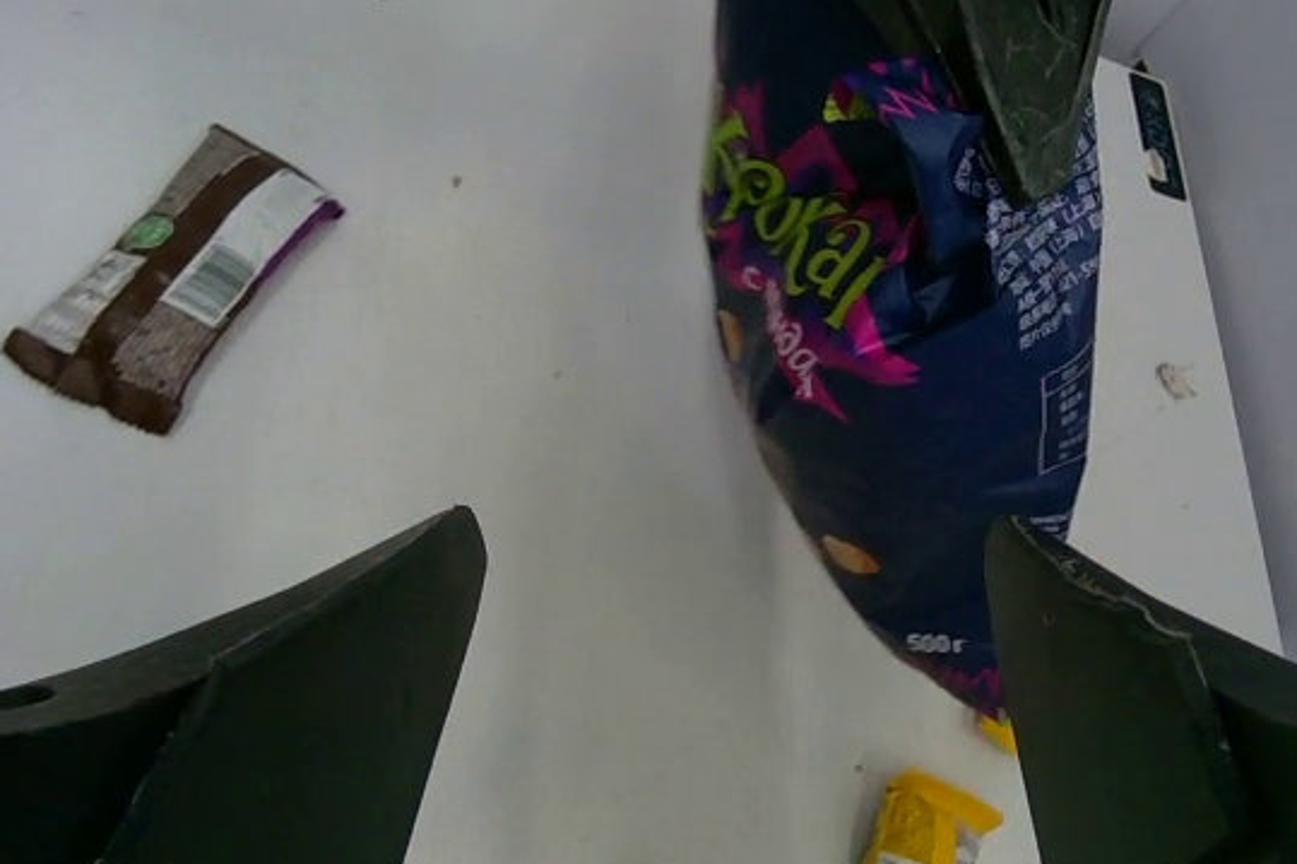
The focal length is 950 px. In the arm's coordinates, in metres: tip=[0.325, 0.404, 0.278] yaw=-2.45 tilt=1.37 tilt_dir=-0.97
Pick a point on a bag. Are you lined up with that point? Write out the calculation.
Bag: at (905, 316)
Where the gripper would land if lowered vertically: (466, 747)
Error right in the image ≈ 0.046 m
Error up in the image ≈ 0.063 m
Image right, in the arm's axes = (cos(yaw), sin(yaw)) = (cos(-2.45), sin(-2.45)) = (-0.770, -0.638)
Image up, in the arm's axes = (-sin(yaw), cos(yaw)) = (0.638, -0.770)
Move = error right × image right + error up × image up = 0.046 × (-0.770, -0.638) + 0.063 × (0.638, -0.770) = (0.005, -0.078) m
Target = tip + move = (0.325, 0.404) + (0.005, -0.078) = (0.330, 0.326) m
Distance to move = √(0.005² + (-0.078)²) = 0.078 m
Lined up (within 0.02 m)? 0.078 ≥ 0.02, so no
